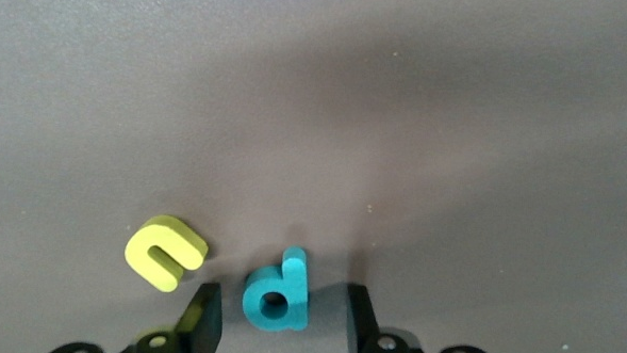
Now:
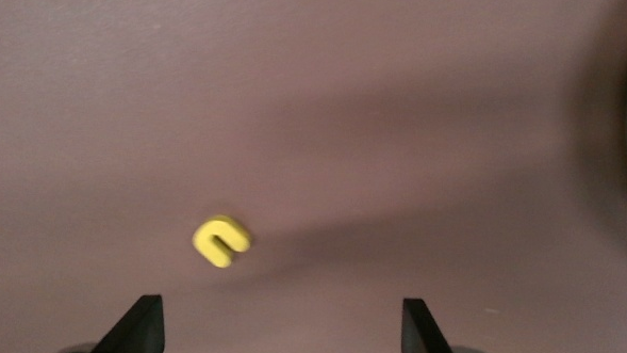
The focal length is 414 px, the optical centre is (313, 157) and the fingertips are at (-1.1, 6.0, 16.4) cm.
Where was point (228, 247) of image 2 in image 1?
[175, 262]
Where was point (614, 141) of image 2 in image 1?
out of view
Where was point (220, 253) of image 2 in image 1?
[164, 271]
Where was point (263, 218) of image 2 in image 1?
[224, 218]
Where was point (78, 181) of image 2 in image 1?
out of view
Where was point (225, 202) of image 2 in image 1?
[167, 196]
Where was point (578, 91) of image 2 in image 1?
out of view
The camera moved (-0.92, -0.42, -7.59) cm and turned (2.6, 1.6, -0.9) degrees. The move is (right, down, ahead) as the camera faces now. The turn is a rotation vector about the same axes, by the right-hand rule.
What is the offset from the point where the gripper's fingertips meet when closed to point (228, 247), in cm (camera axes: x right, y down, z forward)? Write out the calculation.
In image 1: (175, 262)
Lens distortion: small
With the camera's turn undone = (175, 262) rotated by (-2.6, -1.6, 0.9) degrees = (158, 281)
Parallax in x = 158 - 228 = -70 px
Pixels from centre = 158 - 313 = -155 px
Depth = (focal length · move right - pixels from centre · move ahead) / parallax = (414 · (-0.92) - (-155) · (-7.59)) / (-70) = (-380.88 - 1176.45) / (-70) = -1557.33 / (-70) = 22.2 cm
Right of the camera = (x - centre x) · depth / focal length = (228 - 313) · 22.2 / 414 = -4.6 cm
Down from the camera = (y - centre y) · depth / focal length = (247 - 157) · 22.2 / 414 = 4.8 cm
From the fingertips = (right, down, depth) - fingertips = (-4.6, 4.8, 22.2) - (-1.1, 6.0, 16.4) = (-3.5, -1.2, 5.8) cm
Is that point where the fingertips would close? no
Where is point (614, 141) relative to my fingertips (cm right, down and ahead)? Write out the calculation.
In image 1: out of view, so can't triangulate
Depth ≈ 21.1 cm
Right of the camera ≈ 15.6 cm
Down from the camera ≈ -0.8 cm
From the fingertips = (right, down, depth) - fingertips = (15.6, -0.8, 21.1) - (-1.1, 6.0, 16.4) = (16.7, -6.8, 4.7) cm
Is that point where the fingertips would close? no
